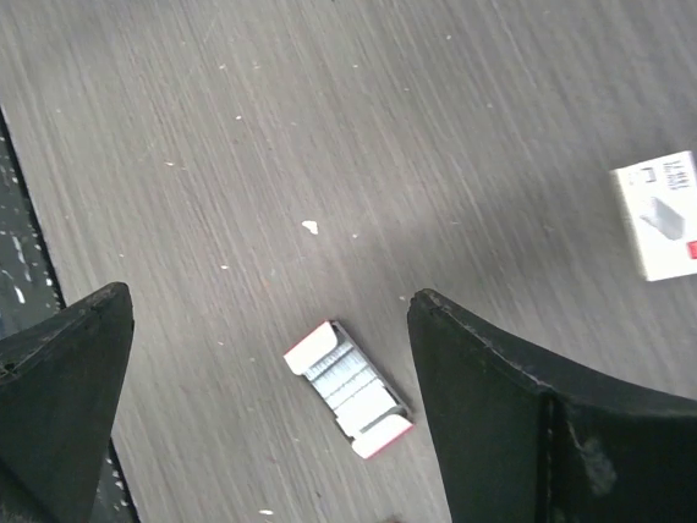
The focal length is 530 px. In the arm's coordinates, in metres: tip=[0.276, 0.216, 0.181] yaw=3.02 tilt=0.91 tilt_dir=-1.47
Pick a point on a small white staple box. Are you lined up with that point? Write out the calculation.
Small white staple box: at (658, 183)
Where the gripper would land if lowered vertically: (355, 268)
Offset right in the picture: about 0.148 m
Offset up in the picture: about 0.043 m
Picture right, in the arm's axes = (cos(yaw), sin(yaw)) = (cos(3.02), sin(3.02)) = (-0.993, 0.121)
Picture up, in the arm's axes = (-sin(yaw), cos(yaw)) = (-0.121, -0.993)
Move = offset right * picture right + offset up * picture up = 0.148 * (-0.993, 0.121) + 0.043 * (-0.121, -0.993) = (-0.152, -0.025) m
Target = tip + move = (0.276, 0.216) + (-0.152, -0.025) = (0.124, 0.191) m
Length of the move = sqrt((-0.152)^2 + (-0.025)^2) = 0.154 m
Lined up (within 0.02 m)? 0.154 >= 0.02, so no
